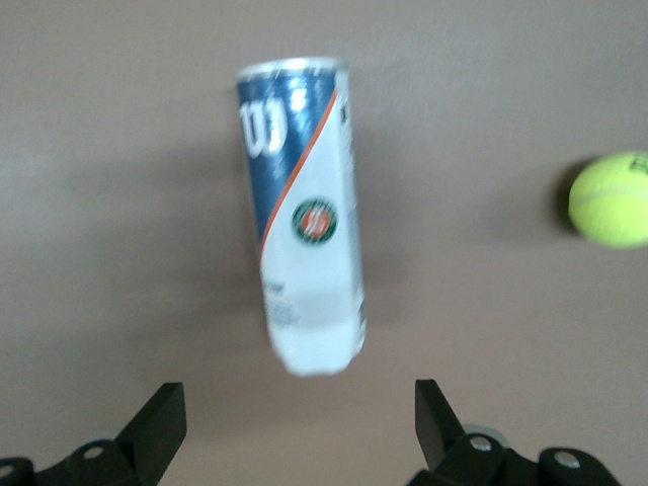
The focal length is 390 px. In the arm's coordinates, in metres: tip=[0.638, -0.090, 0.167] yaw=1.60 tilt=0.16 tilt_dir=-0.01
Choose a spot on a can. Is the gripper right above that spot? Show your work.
Can: pixel (304, 217)
Going straight down, the gripper lands at: (310, 289)
Gap right in the image ≈ -0.004 m
Gap up in the image ≈ 0.050 m
Image right, in the arm's axes = (cos(yaw), sin(yaw)) = (cos(1.60), sin(1.60)) = (-0.029, 1.000)
Image up, in the arm's axes = (-sin(yaw), cos(yaw)) = (-1.000, -0.029)
Move = gap right * image right + gap up * image up = -0.004 * (-0.029, 1.000) + 0.050 * (-1.000, -0.029) = (-0.050, -0.005) m
Target = tip + move = (0.638, -0.090) + (-0.050, -0.005) = (0.588, -0.095) m
Length of the move = sqrt((-0.050)^2 + (-0.005)^2) = 0.050 m
Lined up (within 0.02 m)? 0.050 >= 0.02, so no
